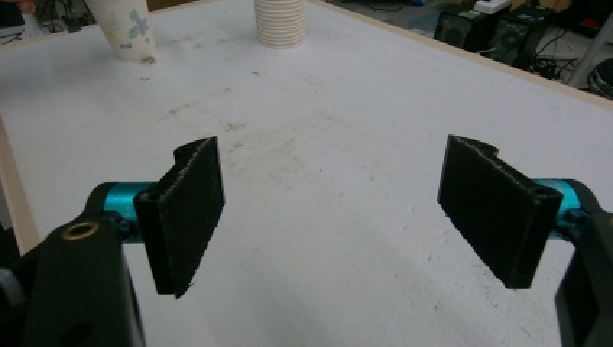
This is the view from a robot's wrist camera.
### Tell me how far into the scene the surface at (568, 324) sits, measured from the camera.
Approx. 6.7 cm.

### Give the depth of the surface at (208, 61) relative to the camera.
Approx. 42.3 cm.

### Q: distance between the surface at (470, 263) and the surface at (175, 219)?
Approx. 20.1 cm.

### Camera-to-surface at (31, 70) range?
Approx. 40.5 cm.

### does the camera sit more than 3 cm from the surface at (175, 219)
Yes.

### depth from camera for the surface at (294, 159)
Approx. 28.2 cm.

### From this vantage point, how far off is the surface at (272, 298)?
Approx. 19.3 cm.

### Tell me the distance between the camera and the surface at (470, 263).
Approx. 21.0 cm.

